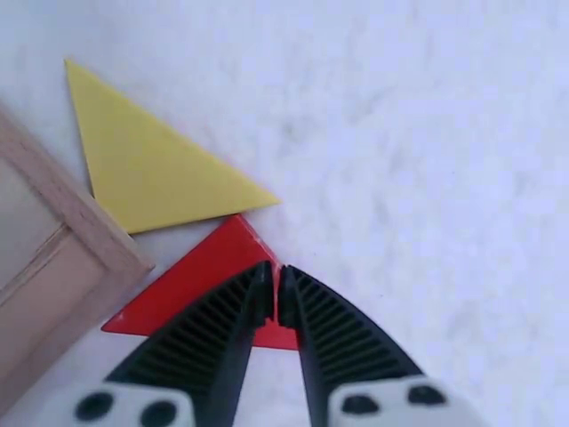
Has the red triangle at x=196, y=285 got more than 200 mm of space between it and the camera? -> no
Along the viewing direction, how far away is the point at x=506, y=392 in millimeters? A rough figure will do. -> 157
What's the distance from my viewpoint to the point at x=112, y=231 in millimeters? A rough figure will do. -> 154
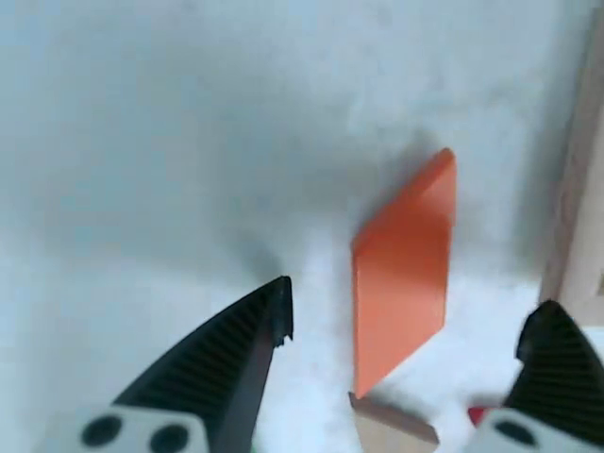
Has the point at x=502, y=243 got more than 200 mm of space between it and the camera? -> no
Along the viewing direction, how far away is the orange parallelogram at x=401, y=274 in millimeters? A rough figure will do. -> 115
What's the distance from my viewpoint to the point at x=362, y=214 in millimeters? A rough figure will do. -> 114
